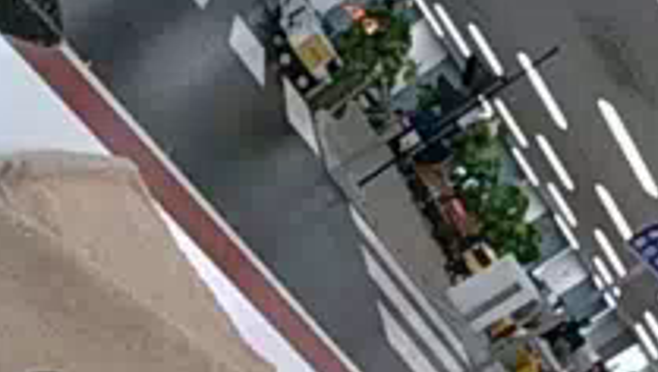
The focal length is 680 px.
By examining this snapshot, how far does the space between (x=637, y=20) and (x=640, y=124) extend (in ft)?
5.435

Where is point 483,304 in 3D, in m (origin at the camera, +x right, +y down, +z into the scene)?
(1.753, 1.347, 7.722)

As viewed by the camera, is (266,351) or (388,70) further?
(388,70)

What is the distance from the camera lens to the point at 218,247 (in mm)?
3014

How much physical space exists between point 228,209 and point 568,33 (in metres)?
4.469

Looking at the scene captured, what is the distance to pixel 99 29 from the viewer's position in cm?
344.4

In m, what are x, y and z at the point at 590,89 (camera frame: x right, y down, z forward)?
(2.699, -0.989, 7.072)

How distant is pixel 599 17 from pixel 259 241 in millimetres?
3612

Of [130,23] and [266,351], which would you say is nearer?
[266,351]

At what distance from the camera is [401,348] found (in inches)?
194.69

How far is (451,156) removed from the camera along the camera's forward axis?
37.913ft

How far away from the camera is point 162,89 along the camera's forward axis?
3.788 meters

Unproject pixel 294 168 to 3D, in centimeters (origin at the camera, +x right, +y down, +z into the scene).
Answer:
(-28.7, -14.0, 567.6)

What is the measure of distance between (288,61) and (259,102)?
3273mm

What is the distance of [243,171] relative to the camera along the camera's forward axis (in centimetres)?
423.6

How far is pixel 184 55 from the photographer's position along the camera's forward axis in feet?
15.533

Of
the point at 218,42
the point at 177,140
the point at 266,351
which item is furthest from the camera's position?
the point at 218,42

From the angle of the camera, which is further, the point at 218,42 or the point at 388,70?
the point at 388,70

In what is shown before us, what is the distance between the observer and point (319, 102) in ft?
29.009

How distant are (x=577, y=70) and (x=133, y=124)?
5.337m

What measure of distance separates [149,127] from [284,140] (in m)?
2.948

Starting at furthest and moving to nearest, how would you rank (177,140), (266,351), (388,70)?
(388,70) → (177,140) → (266,351)

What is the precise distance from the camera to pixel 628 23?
16.602ft
